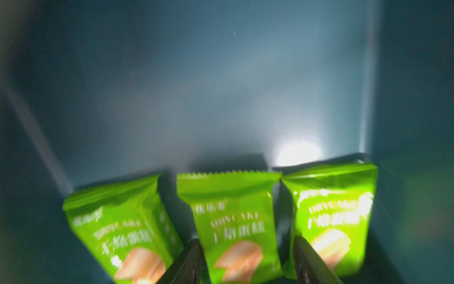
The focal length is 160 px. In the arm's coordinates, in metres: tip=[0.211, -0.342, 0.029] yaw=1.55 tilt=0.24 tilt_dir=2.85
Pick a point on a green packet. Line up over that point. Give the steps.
Green packet: pixel (117, 216)
Going straight down, the gripper lands at: (232, 235)
Error right in the image ≈ -0.059 m
Error up in the image ≈ 0.020 m
Image right, in the arm's axes = (cos(yaw), sin(yaw)) = (cos(1.55), sin(1.55)) = (0.021, 1.000)
Image up, in the arm's axes = (-sin(yaw), cos(yaw)) = (-1.000, 0.021)
Move = error right · image right + error up · image up = -0.059 · (0.021, 1.000) + 0.020 · (-1.000, 0.021) = (-0.021, -0.059) m
New position = tip + move = (0.211, -0.342) + (-0.021, -0.059) = (0.190, -0.401) m
Distance to move = √((-0.021)² + (-0.059)²) = 0.063 m
Lined up before the move (within 0.02 m)? 0.063 ≥ 0.02, so no
